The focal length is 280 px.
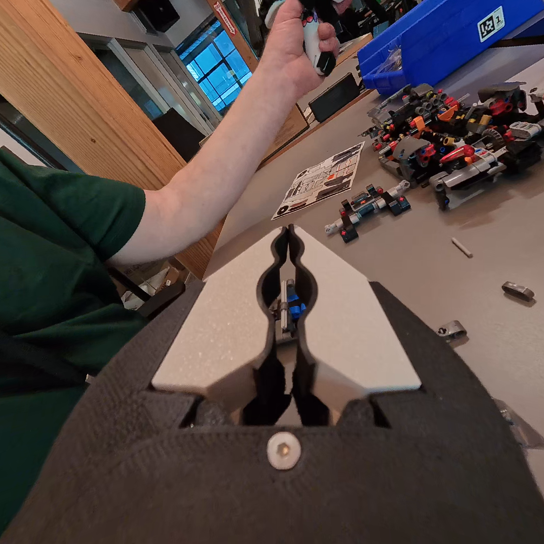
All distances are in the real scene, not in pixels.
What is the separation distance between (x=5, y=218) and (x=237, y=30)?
17.453 feet

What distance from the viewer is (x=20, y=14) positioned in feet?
1.91

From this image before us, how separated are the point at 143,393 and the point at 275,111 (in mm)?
429

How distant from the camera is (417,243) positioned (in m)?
0.24

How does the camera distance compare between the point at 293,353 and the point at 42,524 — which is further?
the point at 293,353

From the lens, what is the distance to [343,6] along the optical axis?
36.8 centimetres

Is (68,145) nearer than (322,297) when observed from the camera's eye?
No

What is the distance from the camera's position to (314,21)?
0.38 m

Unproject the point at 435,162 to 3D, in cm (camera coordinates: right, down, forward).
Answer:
(16.4, -11.0, 26.6)

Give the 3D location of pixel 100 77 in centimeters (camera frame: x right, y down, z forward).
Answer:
(-43.0, -49.9, 71.5)

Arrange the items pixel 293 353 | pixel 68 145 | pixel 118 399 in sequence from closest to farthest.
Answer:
pixel 118 399
pixel 293 353
pixel 68 145

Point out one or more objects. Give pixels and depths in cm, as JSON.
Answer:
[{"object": "grey table", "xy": [497, 373], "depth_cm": 14.2}, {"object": "smaller assembly", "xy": [369, 206], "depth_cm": 29.9}, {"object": "sticker sheet", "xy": [323, 181], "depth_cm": 46.4}, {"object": "half-built lego model", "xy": [479, 137], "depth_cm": 24.9}]

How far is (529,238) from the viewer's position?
0.584 feet

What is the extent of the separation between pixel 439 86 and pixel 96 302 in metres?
0.62

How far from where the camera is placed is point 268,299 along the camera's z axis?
0.10 metres

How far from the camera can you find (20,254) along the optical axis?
0.31 metres

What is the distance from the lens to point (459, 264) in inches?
7.78

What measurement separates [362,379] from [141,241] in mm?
441
